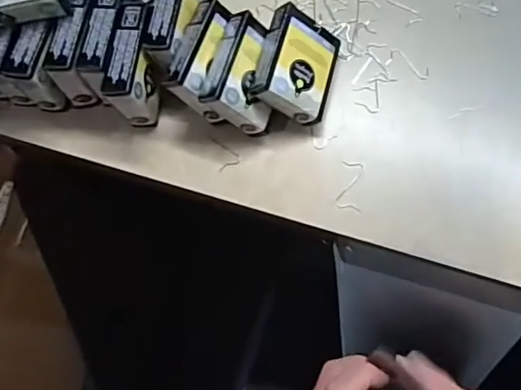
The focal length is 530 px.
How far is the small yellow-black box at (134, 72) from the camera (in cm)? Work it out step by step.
Opposite edges: (134, 1), (134, 127)
Physical span ~ 9.2 cm
Span in the image = 127 - 1 = 126 px
Depth = focal length * physical span / span in the image = 530 * 9.2 / 126 = 38.7 cm
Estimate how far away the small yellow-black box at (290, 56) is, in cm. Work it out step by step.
Opposite edges: (312, 18), (282, 114)
Physical span ~ 7.4 cm
Span in the image = sqrt((312 - 282)**2 + (114 - 18)**2) = 101 px
Depth = focal length * physical span / span in the image = 530 * 7.4 / 101 = 38.8 cm
